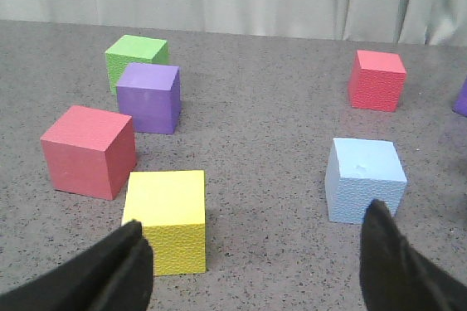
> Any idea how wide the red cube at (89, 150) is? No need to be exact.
9 centimeters.
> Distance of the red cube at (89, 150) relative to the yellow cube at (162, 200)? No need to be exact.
9 centimeters.
